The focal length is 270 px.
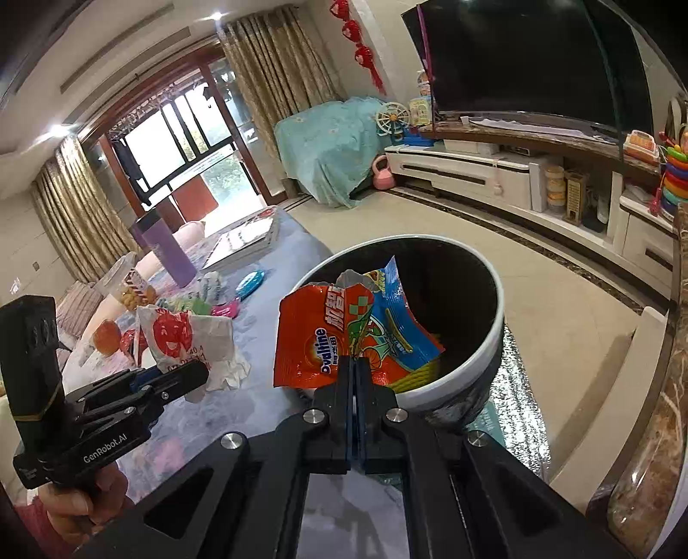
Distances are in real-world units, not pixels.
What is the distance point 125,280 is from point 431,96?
149.7 centimetres

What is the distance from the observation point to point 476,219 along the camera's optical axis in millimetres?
1090

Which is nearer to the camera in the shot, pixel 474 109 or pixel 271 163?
pixel 474 109

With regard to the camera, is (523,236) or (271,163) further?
(271,163)

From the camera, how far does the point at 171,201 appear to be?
2.860 m

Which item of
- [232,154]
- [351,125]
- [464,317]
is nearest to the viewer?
[464,317]

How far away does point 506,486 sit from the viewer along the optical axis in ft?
0.151

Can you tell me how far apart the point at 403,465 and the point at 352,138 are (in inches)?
72.43

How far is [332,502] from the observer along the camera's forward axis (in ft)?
0.436

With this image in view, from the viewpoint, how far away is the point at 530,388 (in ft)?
1.135

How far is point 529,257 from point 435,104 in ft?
3.036

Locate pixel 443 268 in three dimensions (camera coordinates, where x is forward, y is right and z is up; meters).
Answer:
(0.257, 0.097, 0.026)

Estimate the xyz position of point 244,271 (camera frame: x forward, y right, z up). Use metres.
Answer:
(0.402, -0.166, 0.037)

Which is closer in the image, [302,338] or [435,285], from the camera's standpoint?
[302,338]

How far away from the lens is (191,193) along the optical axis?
9.722 ft

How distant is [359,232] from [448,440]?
4.646 feet

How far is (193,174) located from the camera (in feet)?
9.572

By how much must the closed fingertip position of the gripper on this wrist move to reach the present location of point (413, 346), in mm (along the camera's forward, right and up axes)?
(6, 34, 9)

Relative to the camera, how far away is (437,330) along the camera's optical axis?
310mm

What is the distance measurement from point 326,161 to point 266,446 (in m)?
1.766

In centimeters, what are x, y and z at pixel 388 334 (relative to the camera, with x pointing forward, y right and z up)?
(13.7, 2.1, -2.1)

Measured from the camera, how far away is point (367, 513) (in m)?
0.126

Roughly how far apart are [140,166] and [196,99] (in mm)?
1176

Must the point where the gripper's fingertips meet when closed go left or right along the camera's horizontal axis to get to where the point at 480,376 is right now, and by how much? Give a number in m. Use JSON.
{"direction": "right", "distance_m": 0.083}

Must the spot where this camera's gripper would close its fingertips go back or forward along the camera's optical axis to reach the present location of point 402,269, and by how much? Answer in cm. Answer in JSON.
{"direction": "forward", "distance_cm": 15.6}

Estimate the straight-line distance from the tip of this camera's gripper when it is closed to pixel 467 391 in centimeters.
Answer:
7.7

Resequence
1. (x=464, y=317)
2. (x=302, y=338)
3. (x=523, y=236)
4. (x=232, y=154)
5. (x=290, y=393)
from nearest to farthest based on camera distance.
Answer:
(x=302, y=338), (x=290, y=393), (x=464, y=317), (x=523, y=236), (x=232, y=154)
